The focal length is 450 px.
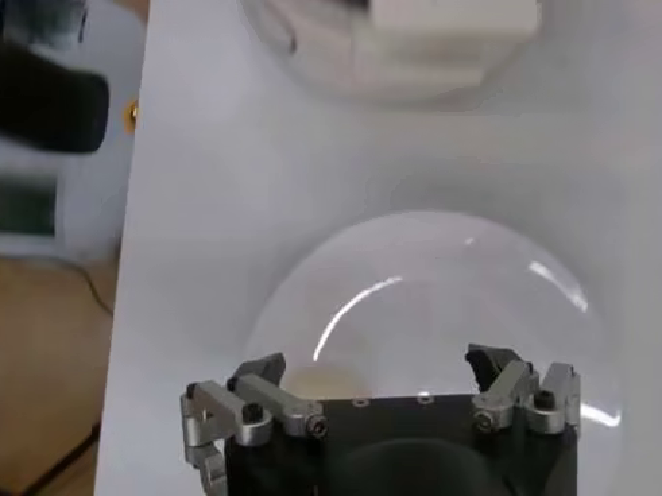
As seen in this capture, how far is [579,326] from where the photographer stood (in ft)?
1.230

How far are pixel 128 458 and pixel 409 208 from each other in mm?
315

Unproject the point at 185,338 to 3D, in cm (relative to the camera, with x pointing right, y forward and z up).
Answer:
(-12.1, 37.7, -7.6)

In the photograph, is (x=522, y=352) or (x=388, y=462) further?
(x=522, y=352)

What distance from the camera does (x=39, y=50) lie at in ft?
3.185

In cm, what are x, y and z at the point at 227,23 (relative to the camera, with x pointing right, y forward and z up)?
(-9.4, 41.0, 20.3)

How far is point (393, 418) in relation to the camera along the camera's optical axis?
0.153 meters

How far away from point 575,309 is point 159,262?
360mm

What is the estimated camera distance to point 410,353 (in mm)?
378

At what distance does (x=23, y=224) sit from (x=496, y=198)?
89.2 centimetres

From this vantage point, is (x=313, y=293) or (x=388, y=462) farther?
(x=313, y=293)

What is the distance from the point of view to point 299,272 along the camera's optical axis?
1.189 ft

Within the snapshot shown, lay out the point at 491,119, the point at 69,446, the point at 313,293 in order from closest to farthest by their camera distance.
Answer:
the point at 313,293, the point at 491,119, the point at 69,446

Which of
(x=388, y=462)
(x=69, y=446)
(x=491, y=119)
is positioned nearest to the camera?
(x=388, y=462)

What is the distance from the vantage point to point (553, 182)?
0.406m

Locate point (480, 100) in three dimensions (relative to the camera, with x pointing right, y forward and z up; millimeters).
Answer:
(141, 412, 139)

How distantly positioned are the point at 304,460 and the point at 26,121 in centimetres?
90.3

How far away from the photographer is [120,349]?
37.3cm

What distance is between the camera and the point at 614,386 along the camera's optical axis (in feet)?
1.227

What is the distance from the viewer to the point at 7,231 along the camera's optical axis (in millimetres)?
886

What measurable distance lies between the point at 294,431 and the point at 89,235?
2.912ft

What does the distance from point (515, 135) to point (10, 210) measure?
92.8cm

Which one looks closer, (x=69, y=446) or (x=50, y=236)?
(x=50, y=236)
